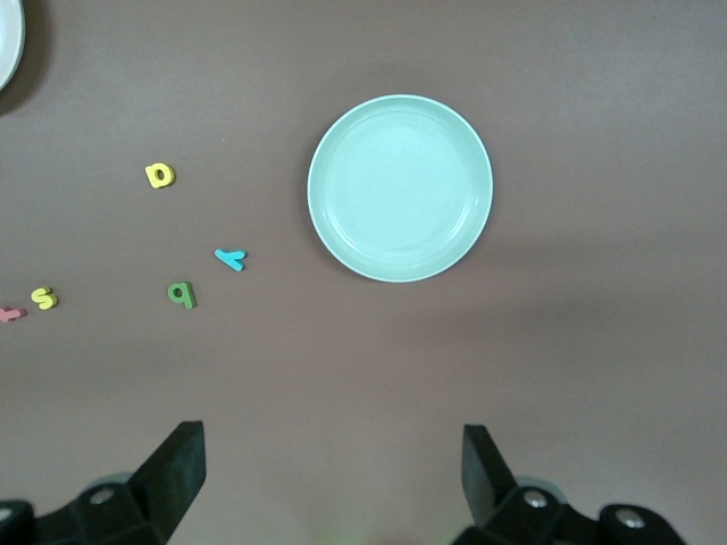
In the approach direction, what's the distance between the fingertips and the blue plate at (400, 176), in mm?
Estimated 338mm.

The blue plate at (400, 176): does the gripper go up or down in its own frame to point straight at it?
You'd move up.

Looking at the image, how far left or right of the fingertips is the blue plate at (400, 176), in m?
Just about 0.052m right.

